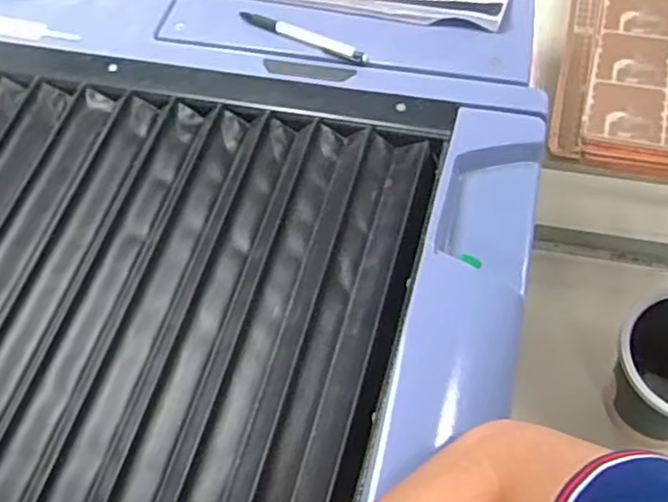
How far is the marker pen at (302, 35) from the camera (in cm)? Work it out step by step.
Edge pixels: (240, 12), (366, 60)
Physical size parallel to the image plane ≈ 12.6 cm
Size in the image = √((366 - 240)² + (60 - 12)²) = 135 px
Focal length ≈ 660 px
Distance from the camera = focal length · physical size / size in the image = 660 · 12.6 / 135 = 61.6 cm
